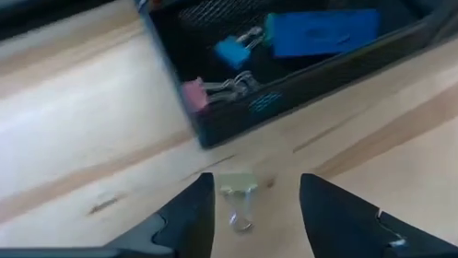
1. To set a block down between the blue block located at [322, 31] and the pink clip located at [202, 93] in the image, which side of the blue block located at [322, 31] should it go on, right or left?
left
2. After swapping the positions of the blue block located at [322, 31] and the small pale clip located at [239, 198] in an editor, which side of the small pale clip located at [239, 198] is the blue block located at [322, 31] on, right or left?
left
